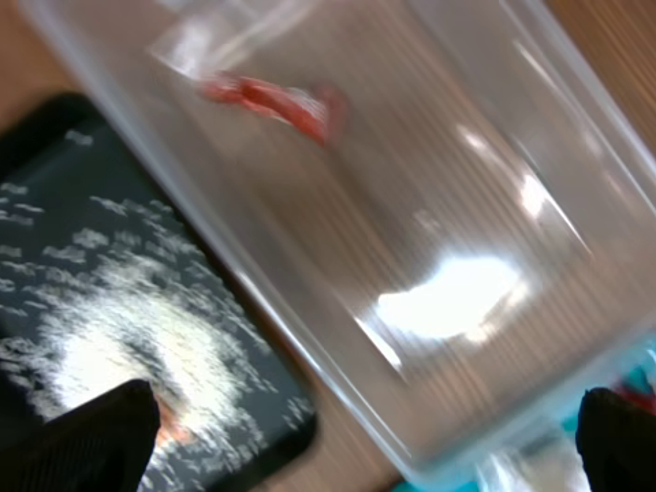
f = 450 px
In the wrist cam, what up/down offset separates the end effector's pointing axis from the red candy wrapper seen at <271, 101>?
Up by 29 mm.
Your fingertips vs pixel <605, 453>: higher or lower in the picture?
Higher.
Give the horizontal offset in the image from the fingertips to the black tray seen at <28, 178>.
Left by 235 mm.
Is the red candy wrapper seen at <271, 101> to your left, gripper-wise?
Yes.
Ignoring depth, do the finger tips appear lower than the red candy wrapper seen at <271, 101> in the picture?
Yes.
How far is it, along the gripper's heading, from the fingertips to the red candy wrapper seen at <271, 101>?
242 mm.
